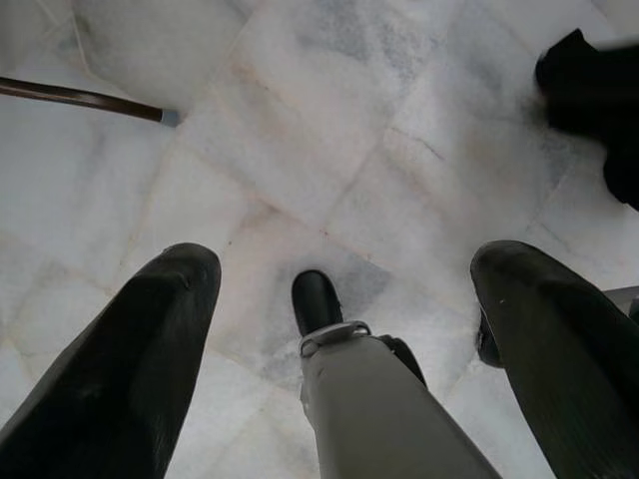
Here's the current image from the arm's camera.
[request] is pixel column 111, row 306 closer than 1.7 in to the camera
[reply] No.
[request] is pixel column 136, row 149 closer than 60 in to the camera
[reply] Yes.
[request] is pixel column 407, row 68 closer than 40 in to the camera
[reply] Yes.
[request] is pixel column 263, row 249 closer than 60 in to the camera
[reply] Yes.
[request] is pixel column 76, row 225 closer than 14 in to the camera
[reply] No.
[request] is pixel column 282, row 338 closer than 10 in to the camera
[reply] No.
